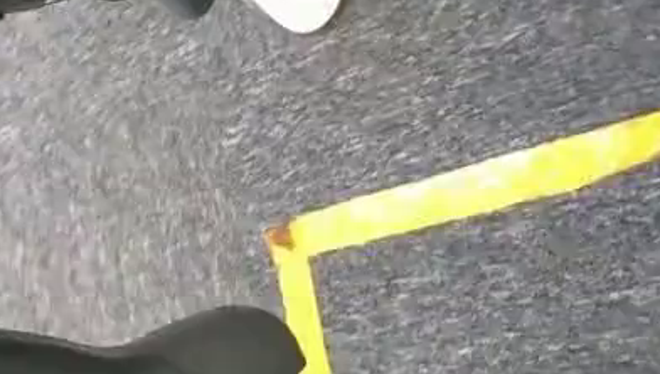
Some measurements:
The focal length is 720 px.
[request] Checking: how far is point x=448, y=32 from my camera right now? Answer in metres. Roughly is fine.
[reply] ~0.67 metres
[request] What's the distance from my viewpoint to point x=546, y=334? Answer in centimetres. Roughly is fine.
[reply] ~62 centimetres
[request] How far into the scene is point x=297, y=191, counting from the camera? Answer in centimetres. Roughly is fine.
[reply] ~76 centimetres
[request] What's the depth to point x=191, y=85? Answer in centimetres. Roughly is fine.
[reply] ~85 centimetres
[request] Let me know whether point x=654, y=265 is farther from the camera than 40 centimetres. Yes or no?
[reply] yes
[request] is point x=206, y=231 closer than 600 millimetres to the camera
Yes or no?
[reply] no
